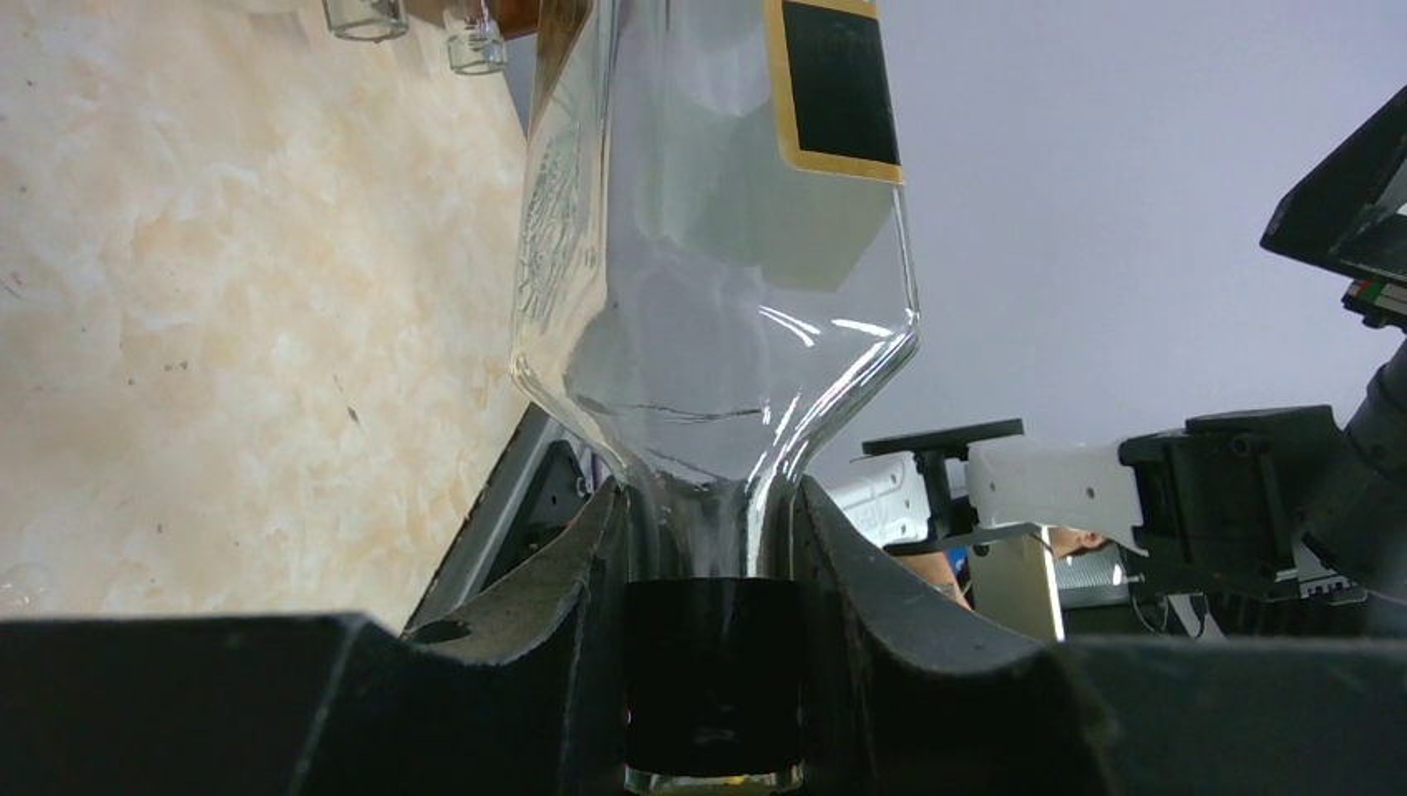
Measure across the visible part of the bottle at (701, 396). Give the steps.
Physical size ≈ 6.1 cm
Endpoints: (531, 396), (871, 396)
Size in the image = 871 - 531 = 340 px
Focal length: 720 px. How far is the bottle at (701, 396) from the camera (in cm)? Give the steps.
Depth = focal length × physical size / size in the image = 720 × 6.1 / 340 = 12.9 cm
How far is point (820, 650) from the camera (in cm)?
10.4
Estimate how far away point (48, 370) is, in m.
0.18
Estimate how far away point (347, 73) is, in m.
0.32
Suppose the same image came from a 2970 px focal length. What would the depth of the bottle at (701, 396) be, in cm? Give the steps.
Depth = focal length × physical size / size in the image = 2970 × 6.1 / 340 = 53.3 cm
